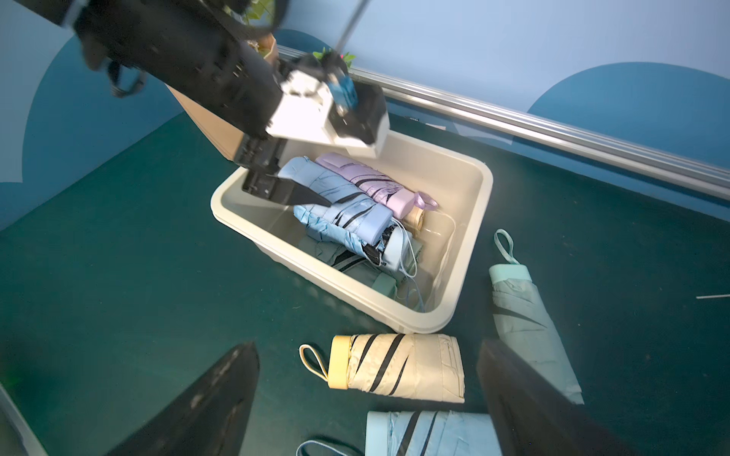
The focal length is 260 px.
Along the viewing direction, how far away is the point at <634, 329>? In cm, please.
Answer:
35.5 cm
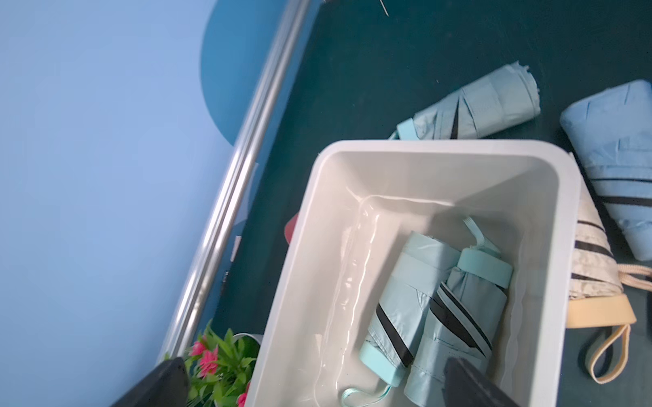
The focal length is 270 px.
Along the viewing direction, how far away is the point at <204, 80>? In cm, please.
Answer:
39.4 cm
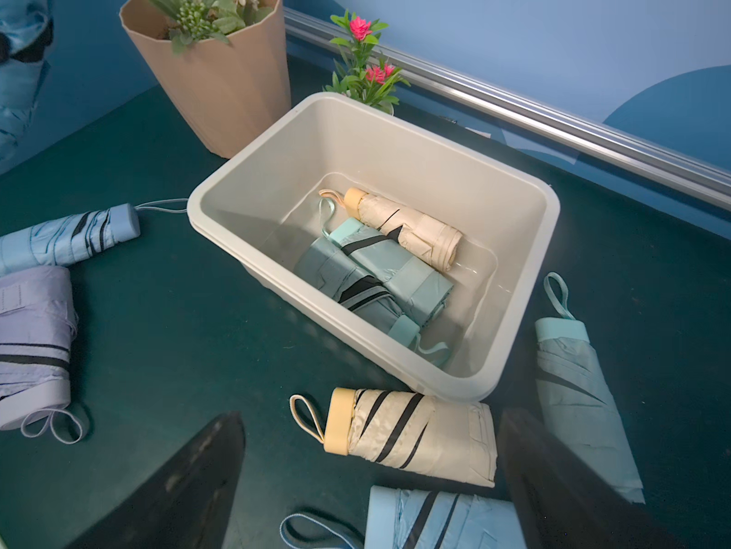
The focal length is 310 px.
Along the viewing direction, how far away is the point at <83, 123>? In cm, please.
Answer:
55.4 cm
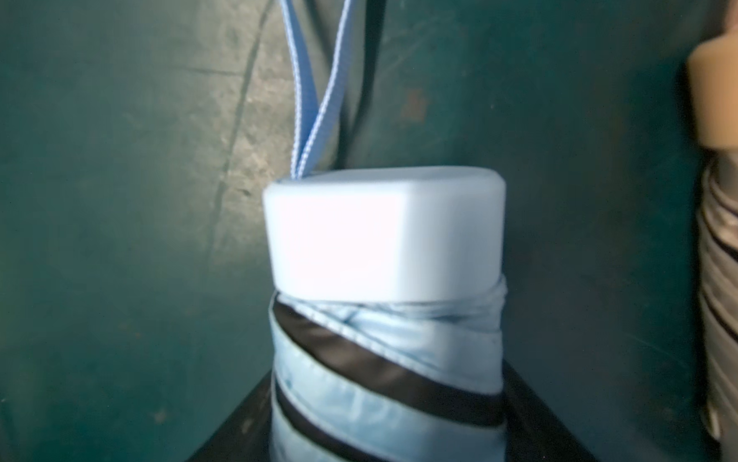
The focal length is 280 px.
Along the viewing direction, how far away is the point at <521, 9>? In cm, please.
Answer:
7.0 cm
